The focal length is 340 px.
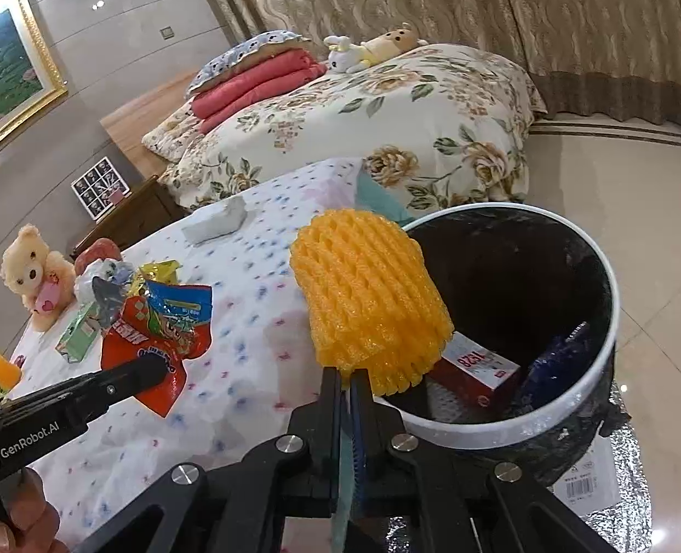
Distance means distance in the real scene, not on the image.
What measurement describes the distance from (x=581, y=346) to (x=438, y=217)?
6.42 inches

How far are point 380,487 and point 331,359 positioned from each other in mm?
57

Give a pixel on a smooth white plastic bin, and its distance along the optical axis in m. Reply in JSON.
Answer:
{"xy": [602, 353], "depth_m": 0.138}

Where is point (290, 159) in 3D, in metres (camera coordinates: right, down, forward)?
(-0.156, -0.368, 1.009)

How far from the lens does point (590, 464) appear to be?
0.853 feet

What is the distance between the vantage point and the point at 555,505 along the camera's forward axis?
0.048 m

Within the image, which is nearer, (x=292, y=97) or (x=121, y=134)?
(x=292, y=97)

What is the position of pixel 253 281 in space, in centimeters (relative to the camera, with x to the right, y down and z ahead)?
(-7.5, 0.4, 28.6)

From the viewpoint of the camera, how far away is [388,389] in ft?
0.413

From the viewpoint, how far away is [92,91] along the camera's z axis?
4.223 ft

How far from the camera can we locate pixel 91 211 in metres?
1.305

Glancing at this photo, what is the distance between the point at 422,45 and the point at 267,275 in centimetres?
126.2

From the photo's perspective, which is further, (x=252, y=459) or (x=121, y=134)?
(x=121, y=134)

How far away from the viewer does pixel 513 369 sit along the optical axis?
0.867ft

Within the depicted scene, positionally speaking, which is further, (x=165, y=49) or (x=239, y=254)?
(x=165, y=49)

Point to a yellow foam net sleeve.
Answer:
(369, 298)

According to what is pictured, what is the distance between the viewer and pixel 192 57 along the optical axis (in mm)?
1767

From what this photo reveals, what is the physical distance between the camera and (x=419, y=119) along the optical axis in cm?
73.5

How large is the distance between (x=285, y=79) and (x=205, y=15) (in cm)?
141.7
